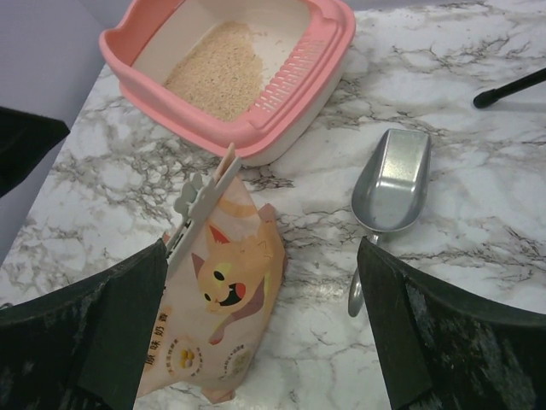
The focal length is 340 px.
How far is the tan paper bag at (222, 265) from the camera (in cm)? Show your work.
True span ~ 21.3 cm
Edges: (201, 386), (238, 178)
Span in pixels = sqrt((238 - 201)**2 + (386 - 178)**2) = 211 px
Distance = focal length * true span / span in pixels = 340 * 21.3 / 211 = 34.3 cm
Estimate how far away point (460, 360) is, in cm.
6.7
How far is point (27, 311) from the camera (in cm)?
7.7
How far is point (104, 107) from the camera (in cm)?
71.3
